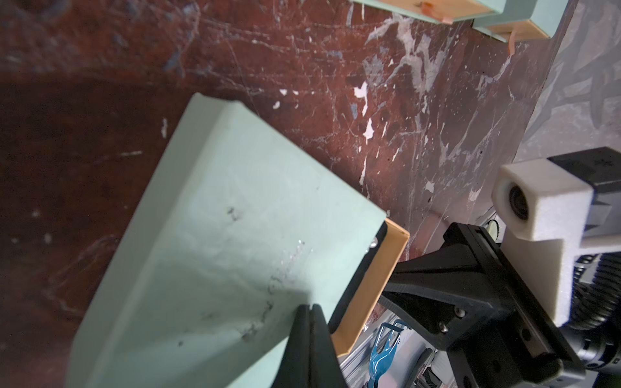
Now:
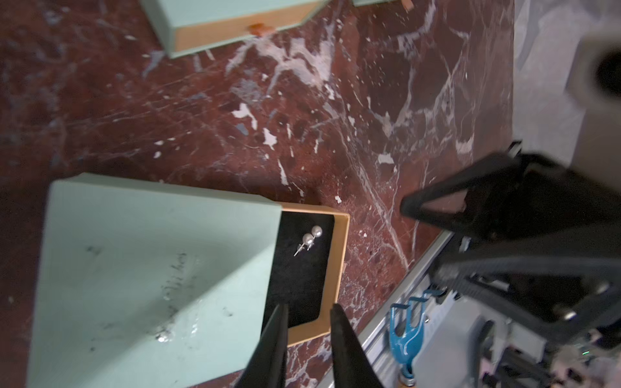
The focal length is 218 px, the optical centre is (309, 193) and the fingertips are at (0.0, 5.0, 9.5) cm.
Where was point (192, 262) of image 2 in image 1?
[306, 253]
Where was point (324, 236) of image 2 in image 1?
[375, 248]
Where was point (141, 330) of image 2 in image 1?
[234, 325]
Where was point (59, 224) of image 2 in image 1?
[218, 166]
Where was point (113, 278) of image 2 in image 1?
[237, 255]
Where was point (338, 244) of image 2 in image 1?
[386, 261]
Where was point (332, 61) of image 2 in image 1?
[438, 74]
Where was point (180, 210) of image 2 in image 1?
[324, 190]
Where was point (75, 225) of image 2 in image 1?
[232, 174]
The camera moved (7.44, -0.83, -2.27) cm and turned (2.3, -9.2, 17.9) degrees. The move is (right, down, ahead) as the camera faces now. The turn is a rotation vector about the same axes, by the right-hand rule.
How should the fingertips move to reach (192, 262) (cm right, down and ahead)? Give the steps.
Match in image 1: (306, 253)
Lens distortion: small
Corrected for the turn = (306, 253) rotated by (-2.3, 9.2, -17.9) degrees = (362, 256)
Disparity in x = 362 - 192 = 170 px
Pixels from centre = 362 - 309 = 53 px
Depth = (focal length × move right - pixels from centre × move ahead) / disparity = (218 × 7.44 - 53 × (-2.27)) / 170 = (1621.92 - (-120.31)) / 170 = 1742.23 / 170 = 10.2 cm
Right of the camera ≈ -5.4 cm
Down from the camera ≈ 3.0 cm
Offset = (right, down, depth) - fingertips = (-5.4, 3.0, 10.2) - (0.0, 5.0, 9.5) = (-5.4, -2.0, 0.7) cm
Would closing now pinch that exact spot? no
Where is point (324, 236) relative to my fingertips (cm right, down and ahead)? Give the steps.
Match in image 1: (375, 248)
Lens distortion: small
Corrected for the turn = (375, 248) rotated by (-2.3, 9.2, -17.9) degrees = (433, 231)
Disparity in x = 433 - 324 = 109 px
Pixels from centre = 433 - 309 = 124 px
Depth = (focal length × move right - pixels from centre × move ahead) / disparity = (218 × 7.44 - 124 × (-2.27)) / 109 = (1621.92 - (-281.48)) / 109 = 1903.4 / 109 = 17.5 cm
Right of the camera ≈ 1.2 cm
Down from the camera ≈ 3.2 cm
Offset = (right, down, depth) - fingertips = (1.2, 3.2, 17.5) - (0.0, 5.0, 9.5) = (1.2, -1.8, 8.0) cm
Would closing now pinch that exact spot? no
